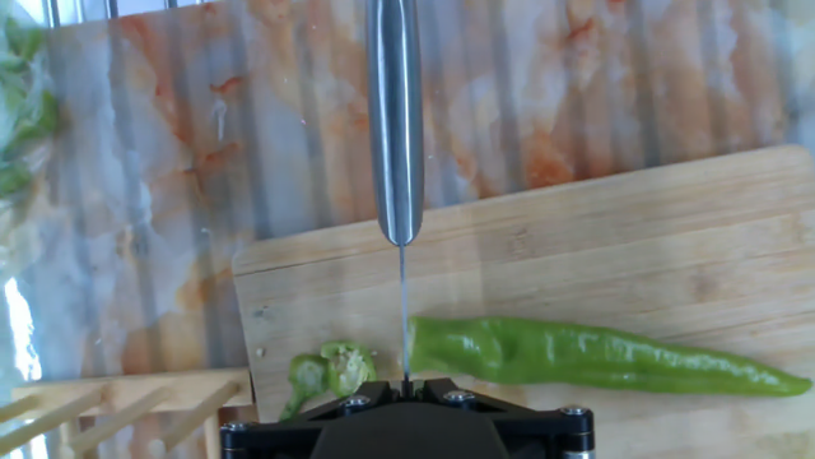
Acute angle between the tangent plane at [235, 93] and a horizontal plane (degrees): 0°
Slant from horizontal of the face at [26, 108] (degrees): 74°
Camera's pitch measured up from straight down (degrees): 5°
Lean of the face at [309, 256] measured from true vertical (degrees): 90°
